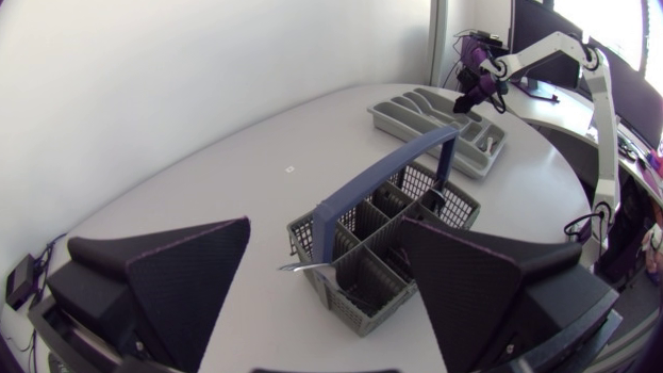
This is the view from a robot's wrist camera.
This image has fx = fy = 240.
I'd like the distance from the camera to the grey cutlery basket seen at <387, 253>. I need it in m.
0.327m

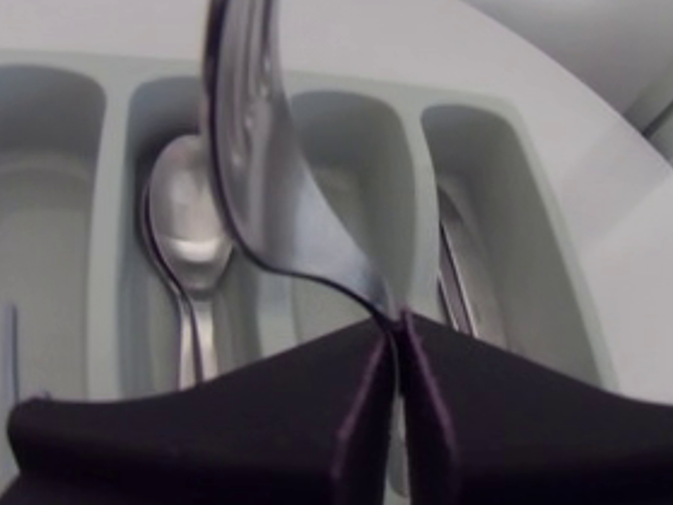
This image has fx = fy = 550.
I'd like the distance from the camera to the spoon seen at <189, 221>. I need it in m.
0.227m

